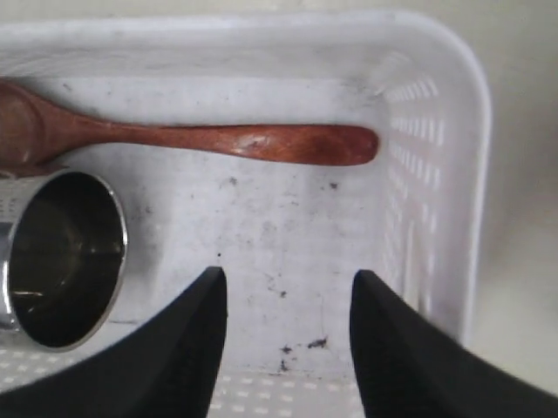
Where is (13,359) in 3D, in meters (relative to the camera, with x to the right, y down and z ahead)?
(-0.123, 0.078, 0.201)

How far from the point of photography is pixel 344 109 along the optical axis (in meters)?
0.16

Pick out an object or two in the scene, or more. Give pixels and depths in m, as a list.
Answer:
- spoon (254,142): 0.162 m

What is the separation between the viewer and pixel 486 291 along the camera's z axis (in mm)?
170

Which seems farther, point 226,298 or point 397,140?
point 397,140

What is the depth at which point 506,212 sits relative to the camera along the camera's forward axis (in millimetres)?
161

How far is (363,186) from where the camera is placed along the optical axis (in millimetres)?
165

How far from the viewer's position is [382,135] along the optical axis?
160 mm

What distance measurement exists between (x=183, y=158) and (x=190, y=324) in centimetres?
9.7

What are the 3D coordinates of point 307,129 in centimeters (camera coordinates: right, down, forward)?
(1.1, -2.3, 15.9)

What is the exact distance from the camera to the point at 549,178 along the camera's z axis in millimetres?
156

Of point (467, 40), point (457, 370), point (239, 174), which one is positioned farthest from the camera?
point (239, 174)

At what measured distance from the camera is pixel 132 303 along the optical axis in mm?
193

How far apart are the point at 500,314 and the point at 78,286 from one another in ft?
0.56

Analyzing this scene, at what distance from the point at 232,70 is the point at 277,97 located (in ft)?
0.07

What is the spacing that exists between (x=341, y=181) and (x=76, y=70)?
113mm

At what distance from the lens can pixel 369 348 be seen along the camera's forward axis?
100 mm
